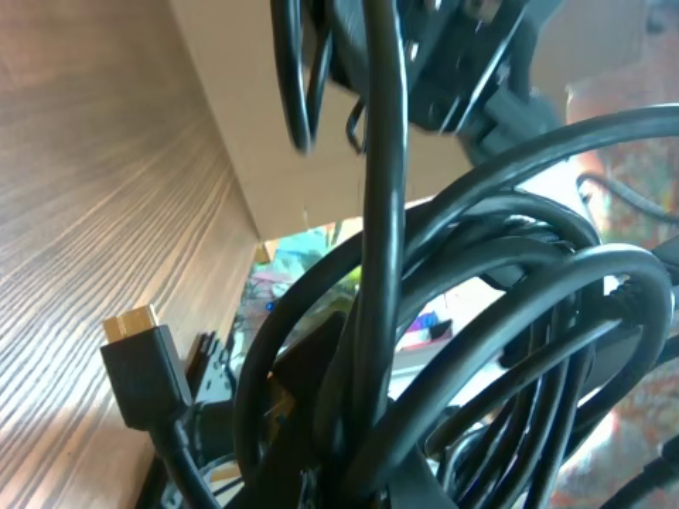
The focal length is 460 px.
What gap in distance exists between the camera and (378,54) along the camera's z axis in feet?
0.255

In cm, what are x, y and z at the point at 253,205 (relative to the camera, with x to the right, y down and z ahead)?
(-17.4, -9.9, 93.9)

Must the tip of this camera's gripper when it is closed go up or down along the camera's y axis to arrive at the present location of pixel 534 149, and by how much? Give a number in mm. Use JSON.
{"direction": "up", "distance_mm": 56}

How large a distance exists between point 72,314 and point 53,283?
3.2cm

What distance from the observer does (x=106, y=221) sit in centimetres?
46.9

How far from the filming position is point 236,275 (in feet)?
2.606

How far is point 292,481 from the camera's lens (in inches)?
2.41

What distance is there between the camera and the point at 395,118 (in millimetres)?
78

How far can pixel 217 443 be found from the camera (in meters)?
0.483

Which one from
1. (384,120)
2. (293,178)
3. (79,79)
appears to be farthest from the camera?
(293,178)

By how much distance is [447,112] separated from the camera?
202 millimetres

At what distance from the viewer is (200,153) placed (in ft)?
2.455

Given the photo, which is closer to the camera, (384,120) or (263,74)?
(384,120)

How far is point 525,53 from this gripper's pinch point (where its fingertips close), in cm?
25.6

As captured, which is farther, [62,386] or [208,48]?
[208,48]

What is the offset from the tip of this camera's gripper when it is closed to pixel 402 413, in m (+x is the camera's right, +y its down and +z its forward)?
(0.010, -0.008, -0.021)

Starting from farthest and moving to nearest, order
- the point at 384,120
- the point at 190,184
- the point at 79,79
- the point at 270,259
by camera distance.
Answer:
the point at 270,259
the point at 190,184
the point at 79,79
the point at 384,120

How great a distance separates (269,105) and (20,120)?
0.501 meters

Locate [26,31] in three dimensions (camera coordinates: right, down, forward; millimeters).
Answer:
(-281, -200, 413)

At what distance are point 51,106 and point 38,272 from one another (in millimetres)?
164

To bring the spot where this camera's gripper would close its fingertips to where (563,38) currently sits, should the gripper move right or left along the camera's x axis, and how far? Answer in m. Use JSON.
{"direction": "right", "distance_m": 0.405}

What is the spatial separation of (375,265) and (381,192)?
0.040 feet

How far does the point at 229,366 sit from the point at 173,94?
417 mm

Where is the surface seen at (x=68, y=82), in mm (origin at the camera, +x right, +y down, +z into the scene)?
(-268, -170, 455)

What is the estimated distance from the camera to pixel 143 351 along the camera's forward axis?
103 millimetres

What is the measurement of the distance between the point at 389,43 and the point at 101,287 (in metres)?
0.433

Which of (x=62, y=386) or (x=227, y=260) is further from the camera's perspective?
(x=227, y=260)
